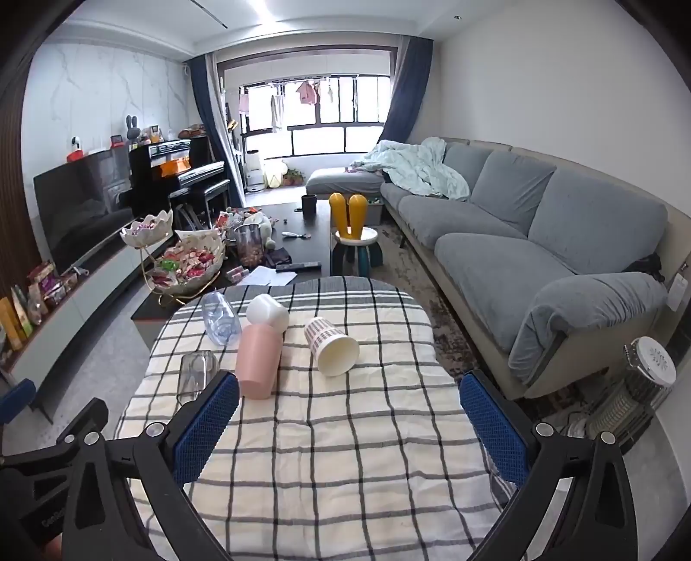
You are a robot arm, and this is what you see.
Query: For the snack bowl at 152,230 to end up at the pink cup at 260,349, does it shift right or left?
Result: right
Query: Given that the snack bowl at 152,230 won't move, must the cloth at 366,462 go left or right to reach it?
Result: left
Query: If the robot picked up the cloth at 366,462 and carried it over to the white cup at 337,351, would it move up or down in the image?
Result: up
Query: Would the white cup at 337,351 be narrow enough for fingers opened to 9 cm? (Y/N)
Result: Y
Query: On the screen, which way vertically is the snack bowl at 152,230 from the cloth at 366,462? Up or down?
Result: up
